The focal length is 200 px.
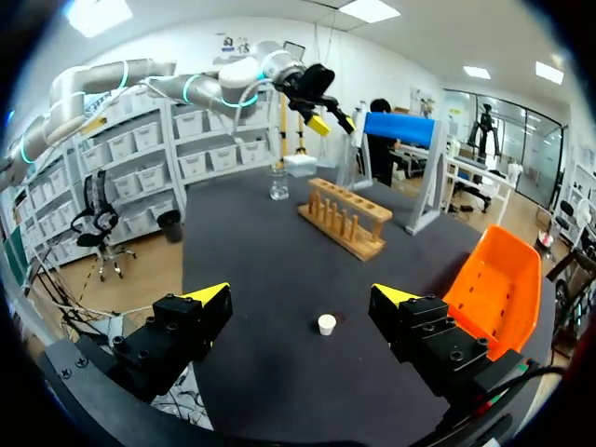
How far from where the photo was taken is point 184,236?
44.7cm

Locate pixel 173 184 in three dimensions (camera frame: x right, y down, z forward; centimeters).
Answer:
(-129.8, -32.9, 166.6)

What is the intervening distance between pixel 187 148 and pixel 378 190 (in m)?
2.122

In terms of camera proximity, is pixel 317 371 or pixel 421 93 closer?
pixel 317 371

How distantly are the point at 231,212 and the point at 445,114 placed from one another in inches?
249.72

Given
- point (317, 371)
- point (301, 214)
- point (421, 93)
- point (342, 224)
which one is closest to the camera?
point (317, 371)

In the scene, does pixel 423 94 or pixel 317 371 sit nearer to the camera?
pixel 317 371

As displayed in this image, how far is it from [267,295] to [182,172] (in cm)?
194.5

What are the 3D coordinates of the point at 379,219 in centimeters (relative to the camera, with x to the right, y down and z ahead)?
(13.7, 0.3, 32.9)

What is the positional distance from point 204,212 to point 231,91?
0.361 metres

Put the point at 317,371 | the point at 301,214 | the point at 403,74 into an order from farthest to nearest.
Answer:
the point at 403,74 > the point at 301,214 > the point at 317,371

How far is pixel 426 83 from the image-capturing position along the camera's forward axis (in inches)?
130.32

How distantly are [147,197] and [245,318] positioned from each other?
239.3 centimetres

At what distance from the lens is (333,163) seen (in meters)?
0.867

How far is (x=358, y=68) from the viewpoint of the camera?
8.291 feet

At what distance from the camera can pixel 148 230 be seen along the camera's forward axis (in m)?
1.661

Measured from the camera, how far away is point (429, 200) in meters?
1.725

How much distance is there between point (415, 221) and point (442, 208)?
2.228 meters

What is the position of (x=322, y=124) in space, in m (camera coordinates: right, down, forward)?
(0.038, -0.170, 0.329)

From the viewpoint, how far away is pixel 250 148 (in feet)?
6.251

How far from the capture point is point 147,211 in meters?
1.607

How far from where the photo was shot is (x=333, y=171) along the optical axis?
2.761 feet

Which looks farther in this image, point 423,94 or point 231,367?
point 423,94
